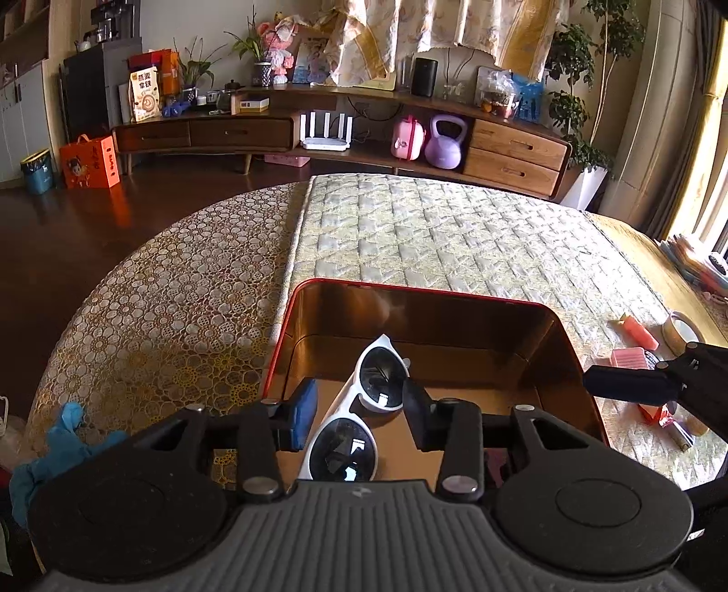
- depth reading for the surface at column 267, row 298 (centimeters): 29
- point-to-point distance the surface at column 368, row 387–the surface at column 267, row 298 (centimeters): 14
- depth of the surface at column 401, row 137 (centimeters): 144
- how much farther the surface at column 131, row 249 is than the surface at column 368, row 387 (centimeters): 92
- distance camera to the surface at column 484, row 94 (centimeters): 136
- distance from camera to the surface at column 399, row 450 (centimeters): 19
